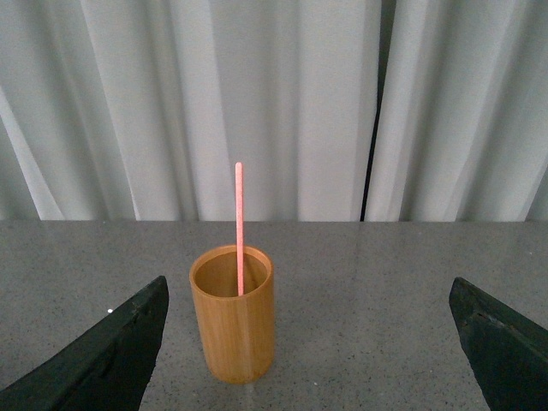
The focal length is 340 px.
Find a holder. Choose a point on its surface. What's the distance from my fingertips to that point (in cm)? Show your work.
Where the fingertips would meet: at (301, 286), depth ≈ 10.0 cm
Holder: at (233, 314), depth ≈ 30.7 cm
Forward = object depth - fingertip depth = 30.7 - 10.0 = 20.7 cm
Right of the fingertips ≈ -4.5 cm
Down from the fingertips ≈ 7.2 cm
Total distance = √(forward² + right² + down²) = √(20.7² + (-4.5)² + 7.2²) = 22.4 cm
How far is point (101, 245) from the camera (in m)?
0.59
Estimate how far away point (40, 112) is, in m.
0.55
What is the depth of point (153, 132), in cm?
57.4
